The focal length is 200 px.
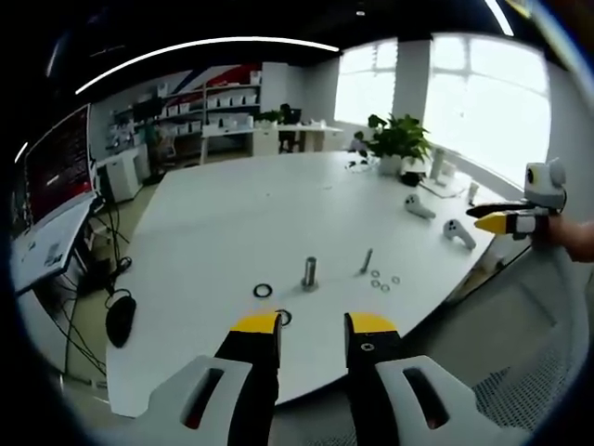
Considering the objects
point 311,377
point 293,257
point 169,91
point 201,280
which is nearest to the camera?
point 311,377

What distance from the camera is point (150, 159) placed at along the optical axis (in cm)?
281.7

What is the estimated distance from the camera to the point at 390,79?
2.47 metres

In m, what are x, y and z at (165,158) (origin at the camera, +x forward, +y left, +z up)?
(3.186, 3.076, 1.453)

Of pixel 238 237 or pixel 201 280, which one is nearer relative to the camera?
pixel 201 280

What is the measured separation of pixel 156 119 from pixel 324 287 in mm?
5788

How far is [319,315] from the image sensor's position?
306 mm

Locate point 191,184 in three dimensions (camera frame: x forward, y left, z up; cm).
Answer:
(75.2, 52.8, 18.8)

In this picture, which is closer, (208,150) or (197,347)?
(197,347)

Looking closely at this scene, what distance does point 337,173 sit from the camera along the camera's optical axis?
93.9 cm

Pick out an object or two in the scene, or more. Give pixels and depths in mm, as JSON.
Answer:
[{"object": "thin threaded stud", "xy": [367, 261], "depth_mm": 376}, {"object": "potted plant", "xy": [399, 149], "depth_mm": 864}, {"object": "white table", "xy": [233, 223], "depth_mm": 516}, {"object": "thicker metal bolt", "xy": [309, 272], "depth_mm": 329}]

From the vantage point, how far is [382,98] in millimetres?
2763

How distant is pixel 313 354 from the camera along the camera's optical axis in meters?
0.25

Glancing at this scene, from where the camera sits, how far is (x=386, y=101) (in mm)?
2723

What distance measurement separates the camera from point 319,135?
338.1 cm

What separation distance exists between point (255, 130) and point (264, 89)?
2.73 m

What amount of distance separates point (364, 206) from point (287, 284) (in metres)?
0.41

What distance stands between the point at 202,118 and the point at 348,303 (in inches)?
214.27
